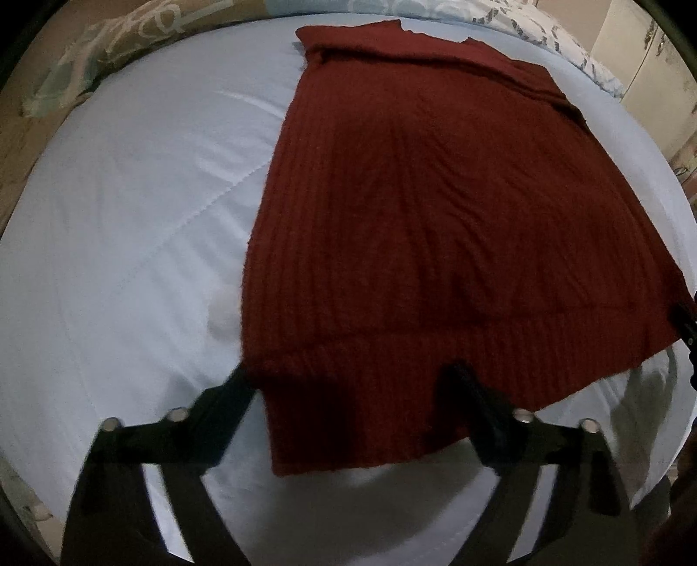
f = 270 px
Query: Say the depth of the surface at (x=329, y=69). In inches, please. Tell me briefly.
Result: In this image, the depth of the surface at (x=329, y=69) is roughly 8.3 in.
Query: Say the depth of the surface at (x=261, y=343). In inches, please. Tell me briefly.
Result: In this image, the depth of the surface at (x=261, y=343) is roughly 4.3 in.
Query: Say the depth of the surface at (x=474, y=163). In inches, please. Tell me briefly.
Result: In this image, the depth of the surface at (x=474, y=163) is roughly 6.3 in.
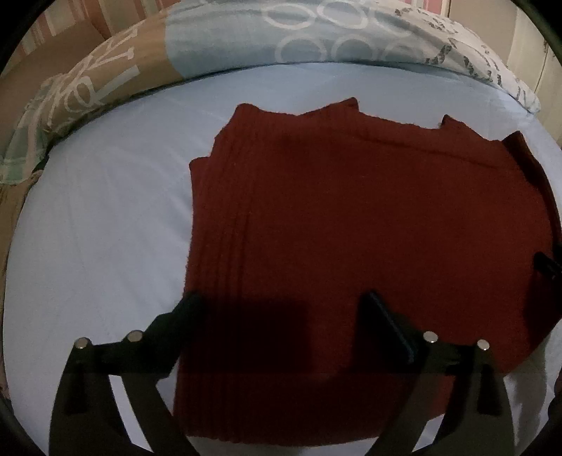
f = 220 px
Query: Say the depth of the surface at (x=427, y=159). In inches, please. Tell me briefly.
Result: In this image, the depth of the surface at (x=427, y=159) is roughly 5.8 in.
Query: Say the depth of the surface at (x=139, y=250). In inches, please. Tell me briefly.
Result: In this image, the depth of the surface at (x=139, y=250) is roughly 6.4 in.
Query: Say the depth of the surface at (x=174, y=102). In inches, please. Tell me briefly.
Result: In this image, the depth of the surface at (x=174, y=102) is roughly 11.2 in.
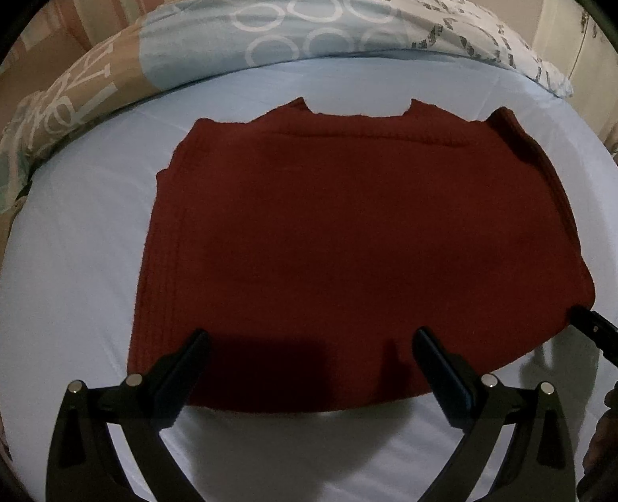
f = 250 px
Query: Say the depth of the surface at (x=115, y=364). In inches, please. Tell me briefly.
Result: In this image, the depth of the surface at (x=115, y=364) is roughly 6.0 in.
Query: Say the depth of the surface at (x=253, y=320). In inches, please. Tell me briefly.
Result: In this image, the depth of the surface at (x=253, y=320) is roughly 5.4 in.
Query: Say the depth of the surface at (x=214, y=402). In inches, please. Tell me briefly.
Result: In this image, the depth of the surface at (x=214, y=402) is roughly 4.7 in.
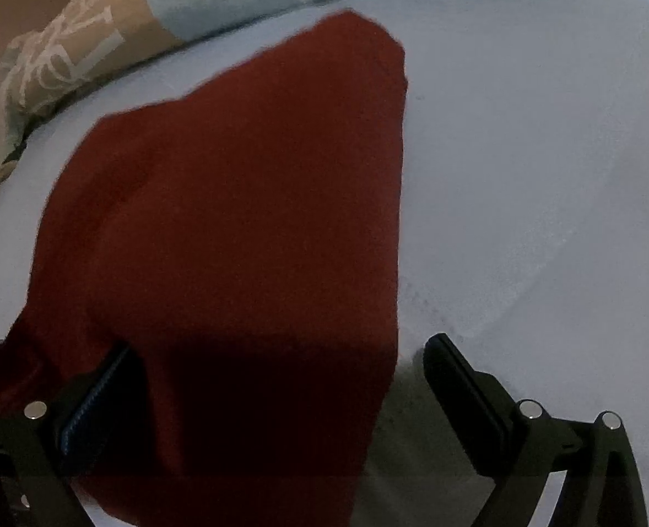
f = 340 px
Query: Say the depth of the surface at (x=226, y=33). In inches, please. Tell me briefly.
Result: In this image, the depth of the surface at (x=226, y=33) is roughly 14.2 in.
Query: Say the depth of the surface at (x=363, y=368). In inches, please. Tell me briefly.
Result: In this image, the depth of the surface at (x=363, y=368) is roughly 4.5 in.
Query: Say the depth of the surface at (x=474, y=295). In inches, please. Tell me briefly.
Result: In this image, the depth of the surface at (x=474, y=295) is roughly 5.4 in.
